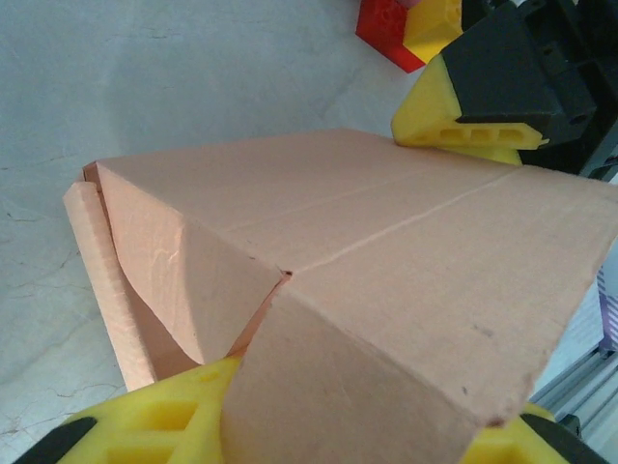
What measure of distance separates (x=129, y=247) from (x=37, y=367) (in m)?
0.087

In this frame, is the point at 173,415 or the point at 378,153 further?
the point at 378,153

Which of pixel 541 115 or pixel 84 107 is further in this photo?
pixel 84 107

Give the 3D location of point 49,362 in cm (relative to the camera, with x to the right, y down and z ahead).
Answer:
(-11.3, 5.8, 16.7)

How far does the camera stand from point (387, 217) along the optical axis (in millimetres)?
95

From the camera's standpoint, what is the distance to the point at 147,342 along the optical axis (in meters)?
0.146

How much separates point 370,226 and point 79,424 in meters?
0.067

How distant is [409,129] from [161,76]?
134 millimetres

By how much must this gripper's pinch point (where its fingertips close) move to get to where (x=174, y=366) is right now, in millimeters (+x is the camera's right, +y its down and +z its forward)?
(-52, 18, 58)

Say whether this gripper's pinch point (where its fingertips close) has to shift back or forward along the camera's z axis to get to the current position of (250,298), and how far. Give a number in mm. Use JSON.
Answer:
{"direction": "back", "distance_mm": 17}

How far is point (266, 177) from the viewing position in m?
0.121

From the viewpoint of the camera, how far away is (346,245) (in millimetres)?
78

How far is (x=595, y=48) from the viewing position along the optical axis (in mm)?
144

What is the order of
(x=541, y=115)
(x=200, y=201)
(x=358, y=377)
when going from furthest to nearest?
(x=541, y=115) > (x=200, y=201) > (x=358, y=377)

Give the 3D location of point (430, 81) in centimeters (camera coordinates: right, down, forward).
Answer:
(5.5, -6.6, 16.3)

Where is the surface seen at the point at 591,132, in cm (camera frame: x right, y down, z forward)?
(11.8, -4.1, 15.4)

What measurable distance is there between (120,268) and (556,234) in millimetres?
141

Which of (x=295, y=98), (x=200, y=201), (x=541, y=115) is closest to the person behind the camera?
(x=200, y=201)

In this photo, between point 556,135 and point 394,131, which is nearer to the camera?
point 556,135

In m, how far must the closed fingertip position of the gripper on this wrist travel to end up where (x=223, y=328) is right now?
0.024

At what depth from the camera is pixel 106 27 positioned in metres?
0.189

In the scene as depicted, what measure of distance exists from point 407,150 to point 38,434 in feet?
0.674

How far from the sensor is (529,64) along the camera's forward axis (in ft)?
0.477

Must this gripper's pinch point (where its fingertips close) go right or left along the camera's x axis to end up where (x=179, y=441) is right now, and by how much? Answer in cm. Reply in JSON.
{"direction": "left", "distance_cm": 2.0}

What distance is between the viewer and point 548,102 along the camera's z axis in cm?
13.8

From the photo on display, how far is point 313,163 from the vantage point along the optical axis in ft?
0.452

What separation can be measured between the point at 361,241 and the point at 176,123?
16.2 centimetres
